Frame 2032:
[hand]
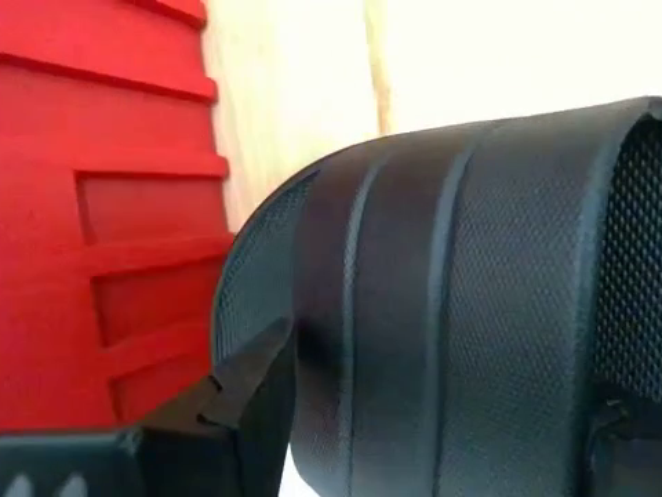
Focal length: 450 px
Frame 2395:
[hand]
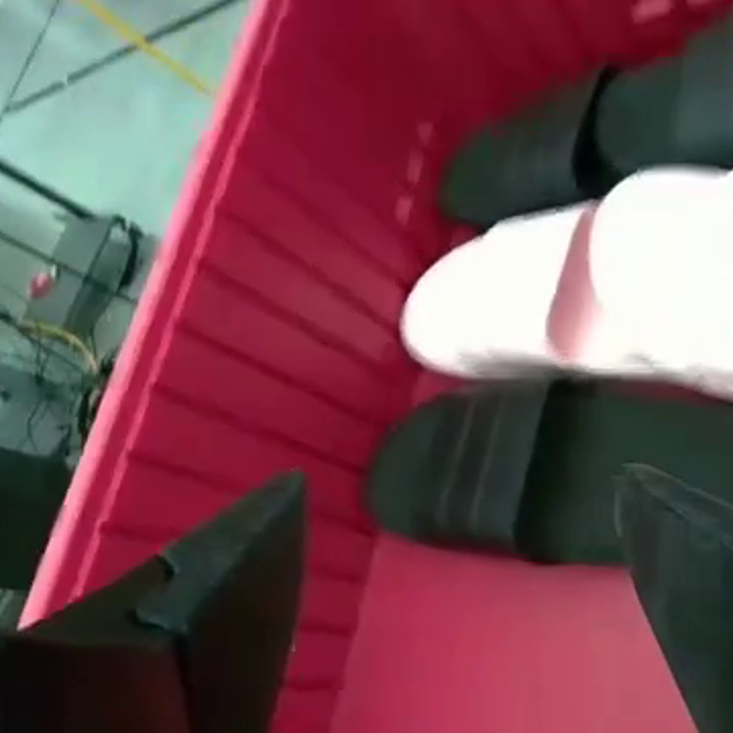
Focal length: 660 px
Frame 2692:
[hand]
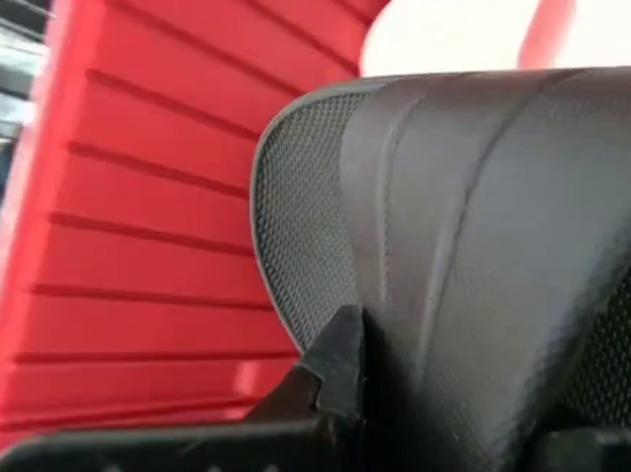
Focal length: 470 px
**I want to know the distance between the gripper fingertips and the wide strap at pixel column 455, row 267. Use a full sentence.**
The distance from the fingertips to the wide strap at pixel column 455, row 267 is 4 cm.

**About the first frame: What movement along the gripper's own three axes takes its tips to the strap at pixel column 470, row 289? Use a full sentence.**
The TCP reaches the strap at pixel column 470, row 289 after a tool-frame translation of 1 cm to the right, 2 cm up and 3 cm back.

